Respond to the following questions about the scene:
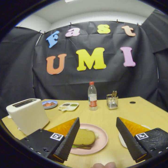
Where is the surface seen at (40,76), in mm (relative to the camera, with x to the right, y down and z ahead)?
(-634, -120, 951)

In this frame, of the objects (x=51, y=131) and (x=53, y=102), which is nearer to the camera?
(x=51, y=131)

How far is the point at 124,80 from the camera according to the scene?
31.93 inches

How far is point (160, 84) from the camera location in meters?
0.593

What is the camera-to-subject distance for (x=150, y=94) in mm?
695

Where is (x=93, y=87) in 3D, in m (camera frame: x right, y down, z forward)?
(0.066, 0.030, 0.516)

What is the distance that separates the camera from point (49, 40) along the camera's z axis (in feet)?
3.067

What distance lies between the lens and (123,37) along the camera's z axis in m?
0.750

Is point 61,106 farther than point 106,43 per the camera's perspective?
No

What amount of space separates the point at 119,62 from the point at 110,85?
0.352 meters

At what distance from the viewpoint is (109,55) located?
0.832 m

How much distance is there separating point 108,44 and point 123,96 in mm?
801

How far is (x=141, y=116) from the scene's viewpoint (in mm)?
290

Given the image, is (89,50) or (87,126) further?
(89,50)

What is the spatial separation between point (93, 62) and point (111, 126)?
803mm

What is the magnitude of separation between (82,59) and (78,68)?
0.505 ft

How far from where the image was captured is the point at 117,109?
0.462m
